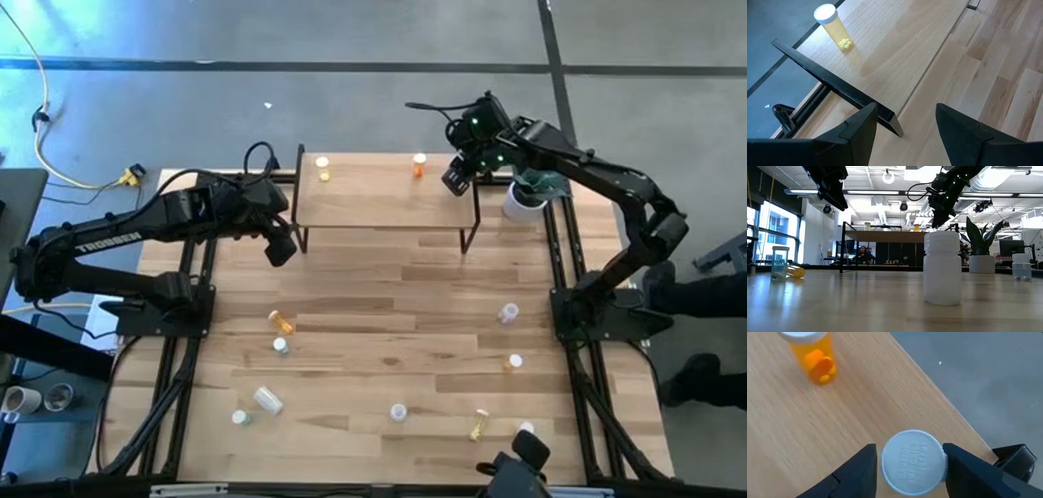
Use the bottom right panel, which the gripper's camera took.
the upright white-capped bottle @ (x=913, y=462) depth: 9 cm.
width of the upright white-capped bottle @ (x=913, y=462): 3 cm.
